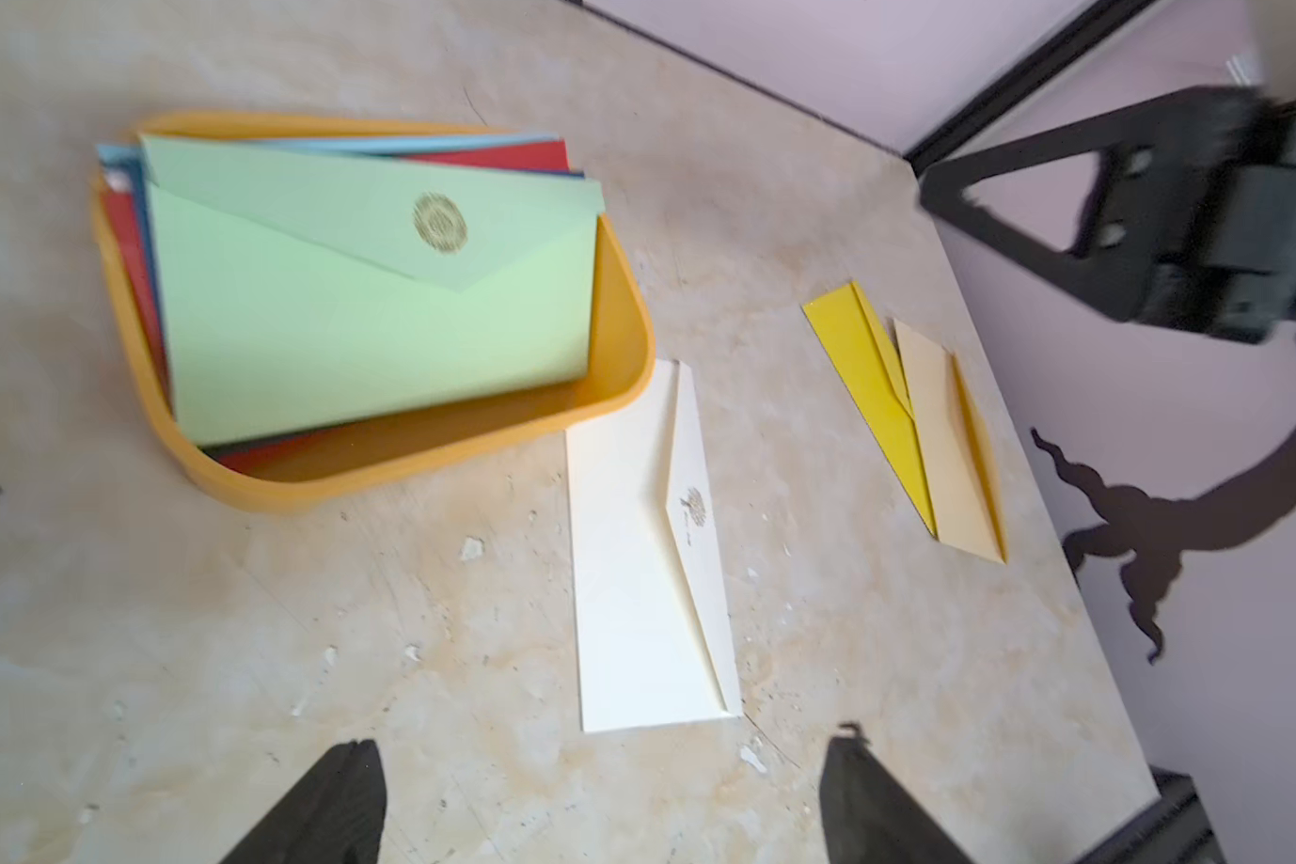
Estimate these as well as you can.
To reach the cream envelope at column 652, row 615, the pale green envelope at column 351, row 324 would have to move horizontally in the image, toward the right.
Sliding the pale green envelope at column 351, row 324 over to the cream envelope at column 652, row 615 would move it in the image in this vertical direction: down.
